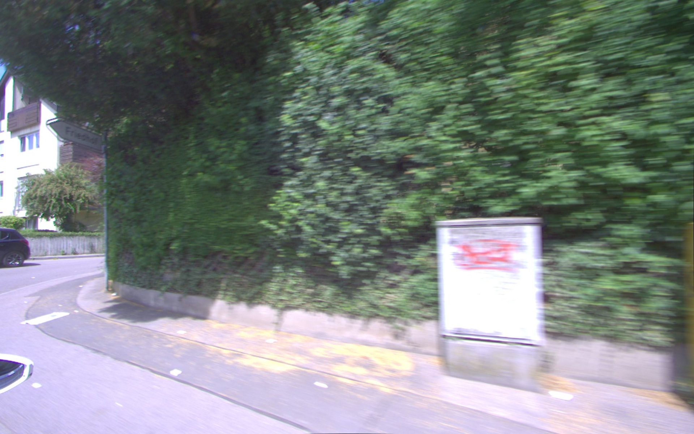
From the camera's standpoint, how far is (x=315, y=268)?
4.16 metres

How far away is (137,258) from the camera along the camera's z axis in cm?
622

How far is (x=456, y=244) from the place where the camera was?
3064 mm

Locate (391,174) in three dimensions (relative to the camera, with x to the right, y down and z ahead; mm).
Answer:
(443, -478, 3575)

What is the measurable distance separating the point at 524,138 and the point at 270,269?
311 centimetres

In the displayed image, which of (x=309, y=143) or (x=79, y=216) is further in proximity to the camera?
(x=79, y=216)

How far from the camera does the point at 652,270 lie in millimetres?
2832

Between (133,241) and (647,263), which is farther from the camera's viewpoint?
(133,241)

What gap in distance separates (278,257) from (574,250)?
3110 millimetres

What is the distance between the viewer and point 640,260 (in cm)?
277

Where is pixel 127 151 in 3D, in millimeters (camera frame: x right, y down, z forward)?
(-4598, -1456, 7429)

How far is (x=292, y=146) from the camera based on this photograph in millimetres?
4009

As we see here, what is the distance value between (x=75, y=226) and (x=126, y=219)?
1755cm

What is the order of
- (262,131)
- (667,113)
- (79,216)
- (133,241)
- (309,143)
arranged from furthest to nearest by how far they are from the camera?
(79,216) > (133,241) > (262,131) > (309,143) > (667,113)

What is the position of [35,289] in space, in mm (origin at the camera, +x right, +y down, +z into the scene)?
(-7375, 1493, 8393)

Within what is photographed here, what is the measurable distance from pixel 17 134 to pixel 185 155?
28.4m

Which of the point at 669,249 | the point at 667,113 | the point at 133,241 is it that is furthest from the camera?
the point at 133,241

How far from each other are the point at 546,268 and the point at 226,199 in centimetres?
370

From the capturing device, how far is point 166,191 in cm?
544

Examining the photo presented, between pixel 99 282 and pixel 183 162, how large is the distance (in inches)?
221

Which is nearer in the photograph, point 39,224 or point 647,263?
point 647,263

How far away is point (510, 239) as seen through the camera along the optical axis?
2904 millimetres

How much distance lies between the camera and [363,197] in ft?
12.1
